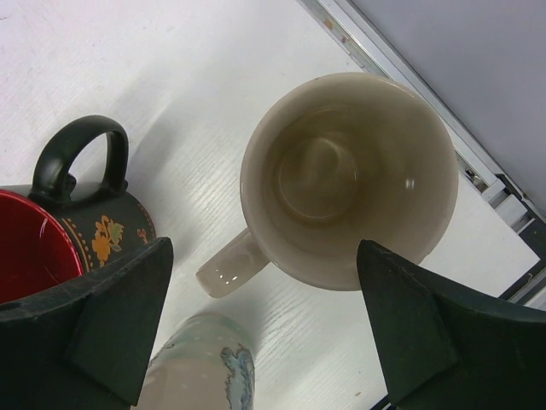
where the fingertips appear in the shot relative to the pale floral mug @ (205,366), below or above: Above
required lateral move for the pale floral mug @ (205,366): Left
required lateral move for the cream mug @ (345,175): Right
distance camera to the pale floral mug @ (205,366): 204mm
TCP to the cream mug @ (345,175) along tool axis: 111mm
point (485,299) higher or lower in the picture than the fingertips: Lower
